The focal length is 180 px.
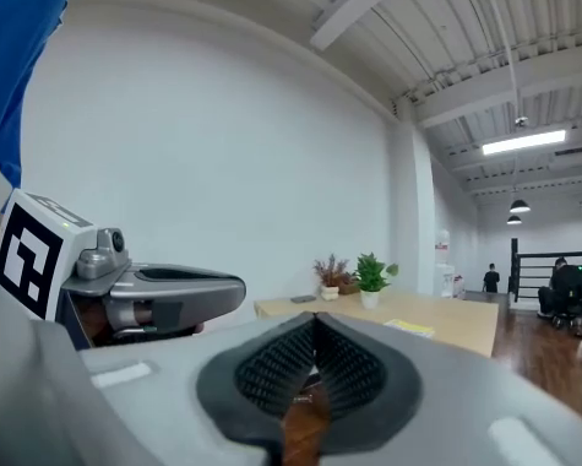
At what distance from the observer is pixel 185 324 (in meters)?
0.123

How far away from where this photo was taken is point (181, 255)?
2.864ft

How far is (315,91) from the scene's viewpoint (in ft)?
4.221

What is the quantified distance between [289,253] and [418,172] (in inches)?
64.74

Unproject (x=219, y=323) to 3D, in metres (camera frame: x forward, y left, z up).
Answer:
(0.950, 0.395, -0.492)

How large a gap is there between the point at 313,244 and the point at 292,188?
0.406 metres

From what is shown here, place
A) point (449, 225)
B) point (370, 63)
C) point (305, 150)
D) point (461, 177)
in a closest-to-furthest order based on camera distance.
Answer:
point (305, 150)
point (370, 63)
point (449, 225)
point (461, 177)

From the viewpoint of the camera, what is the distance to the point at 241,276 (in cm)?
101.9

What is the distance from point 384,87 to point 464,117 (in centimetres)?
142.0

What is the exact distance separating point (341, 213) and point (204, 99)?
1214 millimetres

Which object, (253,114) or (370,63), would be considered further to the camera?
(370,63)

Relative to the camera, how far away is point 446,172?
273.4 cm

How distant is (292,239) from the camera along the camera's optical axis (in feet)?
3.871

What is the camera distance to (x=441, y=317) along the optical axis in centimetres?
66.9

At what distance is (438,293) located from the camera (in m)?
1.848

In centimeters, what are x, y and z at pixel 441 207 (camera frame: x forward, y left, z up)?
(265.8, -269.5, 42.6)

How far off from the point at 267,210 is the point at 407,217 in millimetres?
1458

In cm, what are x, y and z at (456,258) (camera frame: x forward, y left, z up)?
(307.5, -354.8, -60.8)

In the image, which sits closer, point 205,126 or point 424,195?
point 205,126

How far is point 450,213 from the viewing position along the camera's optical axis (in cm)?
290.9

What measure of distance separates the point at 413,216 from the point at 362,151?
846mm

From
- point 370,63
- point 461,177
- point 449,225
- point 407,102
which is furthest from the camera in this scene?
point 461,177

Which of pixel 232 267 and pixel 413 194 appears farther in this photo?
pixel 413 194
